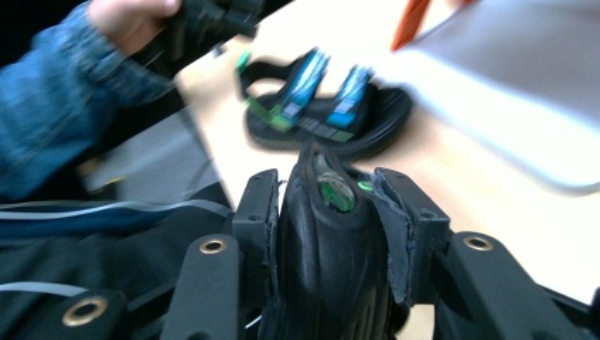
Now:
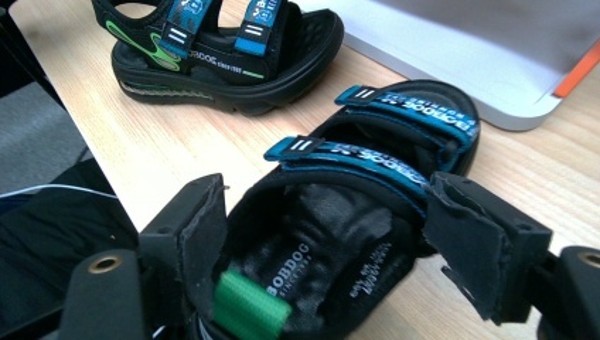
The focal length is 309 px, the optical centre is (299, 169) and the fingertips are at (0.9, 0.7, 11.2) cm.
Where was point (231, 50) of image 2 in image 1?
[324, 123]
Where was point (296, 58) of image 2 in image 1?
[373, 126]
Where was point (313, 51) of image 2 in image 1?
[387, 122]
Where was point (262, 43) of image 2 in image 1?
[347, 118]
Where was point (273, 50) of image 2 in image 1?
[355, 122]
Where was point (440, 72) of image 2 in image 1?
[505, 138]
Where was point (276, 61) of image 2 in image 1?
[357, 129]
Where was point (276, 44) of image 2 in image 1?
[358, 118]
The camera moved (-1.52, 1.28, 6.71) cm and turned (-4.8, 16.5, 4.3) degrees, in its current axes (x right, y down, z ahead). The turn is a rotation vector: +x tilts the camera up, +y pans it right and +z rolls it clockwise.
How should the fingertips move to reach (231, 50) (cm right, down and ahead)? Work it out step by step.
In image 1: (324, 123)
Lens distortion: small
Without the rotation = (324, 123) rotated by (4.8, -16.5, -4.3) degrees = (229, 96)
Disparity in y = 96 - 50 = 46 px
Pixels from centre = 96 - 169 = -73 px
Depth = (focal length · move down - pixels from centre · move ahead) / disparity = (309 · 1.28 - (-73) · 6.71) / 46 = (395.52 - (-489.83)) / 46 = 885.35 / 46 = 19.2 cm
Right of the camera = (x - centre x) · depth / focal length = (231 - 299) · 19.2 / 309 = -4.2 cm
Down from the camera = (y - centre y) · depth / focal length = (50 - 169) · 19.2 / 309 = -7.4 cm
Offset = (right, down, depth) - fingertips = (-4.2, -7.4, 19.2) - (0.9, 0.7, 11.2) = (-5.1, -8.1, 8.0) cm
Would closing now pinch that exact spot? no
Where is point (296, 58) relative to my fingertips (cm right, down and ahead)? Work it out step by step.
In image 1: (373, 126)
Lens distortion: small
Without the rotation = (373, 126) rotated by (4.8, -16.5, -4.3) degrees = (279, 98)
Disparity in y = 98 - 58 = 40 px
Pixels from centre = 98 - 169 = -71 px
Depth = (focal length · move down - pixels from centre · move ahead) / disparity = (309 · 1.28 - (-71) · 6.71) / 40 = (395.52 - (-476.41)) / 40 = 871.93 / 40 = 21.8 cm
Right of the camera = (x - centre x) · depth / focal length = (296 - 299) · 21.8 / 309 = -0.2 cm
Down from the camera = (y - centre y) · depth / focal length = (58 - 169) · 21.8 / 309 = -7.8 cm
Offset = (right, down, depth) - fingertips = (-0.2, -7.8, 21.8) - (0.9, 0.7, 11.2) = (-1.1, -8.5, 10.6) cm
Would closing now pinch that exact spot? no
